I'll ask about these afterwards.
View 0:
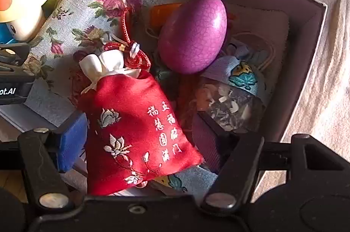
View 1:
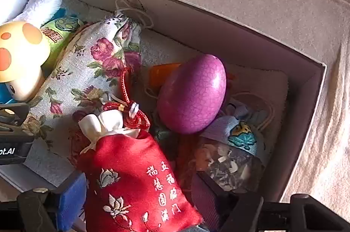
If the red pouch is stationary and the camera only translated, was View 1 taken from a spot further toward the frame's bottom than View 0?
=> No.
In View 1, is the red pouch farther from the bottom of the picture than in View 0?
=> No.
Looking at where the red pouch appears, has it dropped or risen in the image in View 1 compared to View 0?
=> Dropped.
